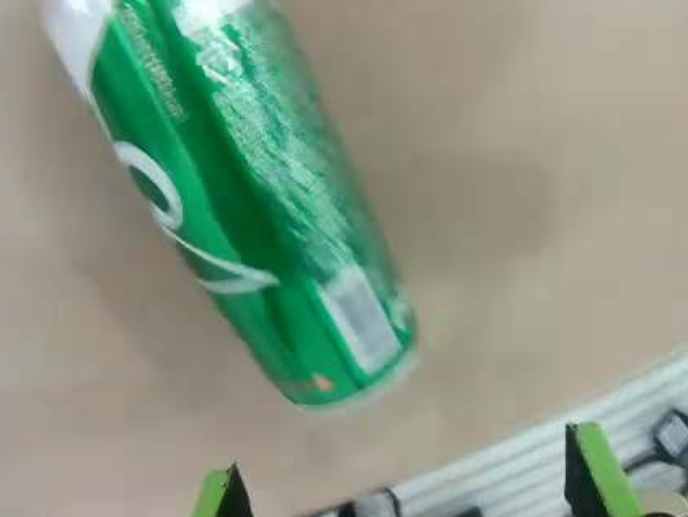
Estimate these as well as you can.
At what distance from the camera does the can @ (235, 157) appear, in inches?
Roughly 5.2 in
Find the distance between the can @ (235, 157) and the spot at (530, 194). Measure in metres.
Roughly 0.126 m
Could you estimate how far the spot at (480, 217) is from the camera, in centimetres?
Roughly 21.3 cm
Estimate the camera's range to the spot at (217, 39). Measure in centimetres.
Roughly 12.1 cm
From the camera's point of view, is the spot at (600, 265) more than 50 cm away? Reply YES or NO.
NO
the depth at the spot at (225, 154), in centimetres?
Roughly 13.1 cm
